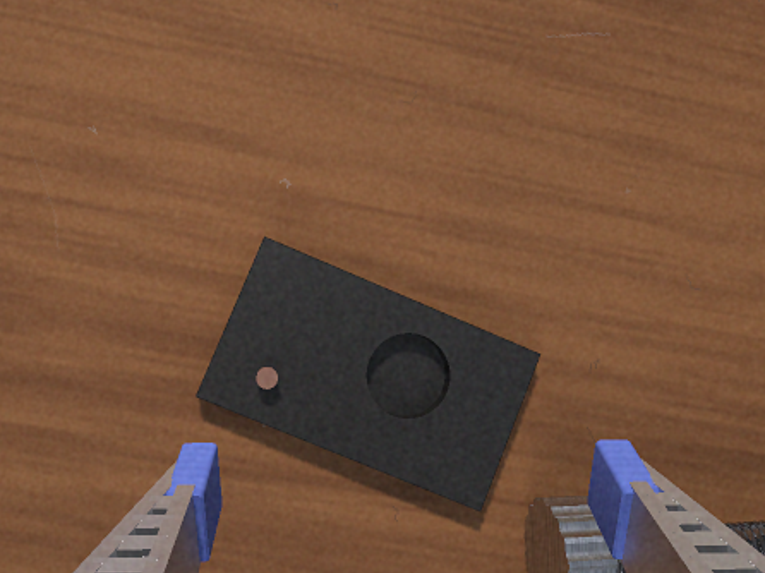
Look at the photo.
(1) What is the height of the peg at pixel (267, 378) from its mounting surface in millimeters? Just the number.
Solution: 6
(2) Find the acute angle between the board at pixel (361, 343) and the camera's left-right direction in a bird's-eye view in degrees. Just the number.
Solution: 22
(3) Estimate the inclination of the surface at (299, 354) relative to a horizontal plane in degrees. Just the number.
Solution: 0
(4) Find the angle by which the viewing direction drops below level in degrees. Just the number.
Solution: 80
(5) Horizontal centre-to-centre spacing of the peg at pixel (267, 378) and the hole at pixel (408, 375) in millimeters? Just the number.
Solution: 47
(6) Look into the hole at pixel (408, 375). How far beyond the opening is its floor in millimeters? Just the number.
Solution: 7
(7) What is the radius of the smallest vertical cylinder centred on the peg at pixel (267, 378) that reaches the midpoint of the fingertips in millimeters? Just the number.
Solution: 33
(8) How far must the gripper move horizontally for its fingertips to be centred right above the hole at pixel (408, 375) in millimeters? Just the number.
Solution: 24
